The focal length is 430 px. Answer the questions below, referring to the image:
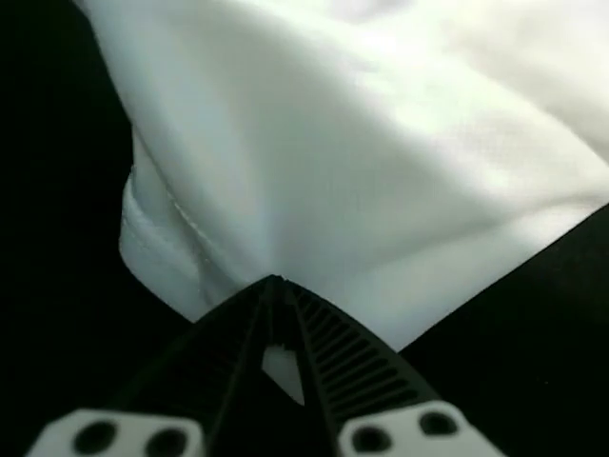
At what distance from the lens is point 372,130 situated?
13.7cm

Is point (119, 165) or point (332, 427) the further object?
point (119, 165)

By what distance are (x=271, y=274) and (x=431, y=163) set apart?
0.209 feet

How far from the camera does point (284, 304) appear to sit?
133 millimetres

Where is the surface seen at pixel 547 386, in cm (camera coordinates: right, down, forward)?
(9.0, 5.9, 15.7)

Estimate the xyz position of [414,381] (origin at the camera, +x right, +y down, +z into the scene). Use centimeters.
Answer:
(2.5, 3.5, 9.6)

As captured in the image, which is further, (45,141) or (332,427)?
(45,141)

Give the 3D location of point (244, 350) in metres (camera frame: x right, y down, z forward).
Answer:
(-0.014, 0.032, 0.107)

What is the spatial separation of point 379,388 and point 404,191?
68 millimetres

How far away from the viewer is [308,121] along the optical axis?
0.138m

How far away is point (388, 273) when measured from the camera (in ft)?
0.487

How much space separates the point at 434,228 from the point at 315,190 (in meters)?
0.042

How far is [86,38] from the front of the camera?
0.410 feet

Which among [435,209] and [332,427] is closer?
[332,427]

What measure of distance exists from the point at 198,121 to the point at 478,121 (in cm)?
9.0

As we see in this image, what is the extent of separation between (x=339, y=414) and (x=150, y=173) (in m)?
0.098

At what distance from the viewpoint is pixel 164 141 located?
13.7 centimetres

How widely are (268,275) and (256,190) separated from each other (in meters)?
0.029

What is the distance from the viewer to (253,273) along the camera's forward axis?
0.146m

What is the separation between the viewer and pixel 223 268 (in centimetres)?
14.8

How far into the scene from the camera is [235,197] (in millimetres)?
142
